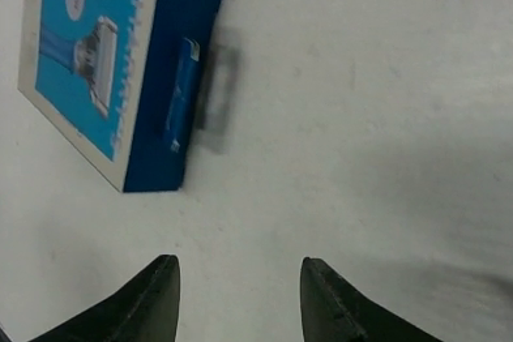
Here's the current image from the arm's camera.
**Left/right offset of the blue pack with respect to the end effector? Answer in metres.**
0.058m left

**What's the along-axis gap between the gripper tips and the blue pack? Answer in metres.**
0.147m

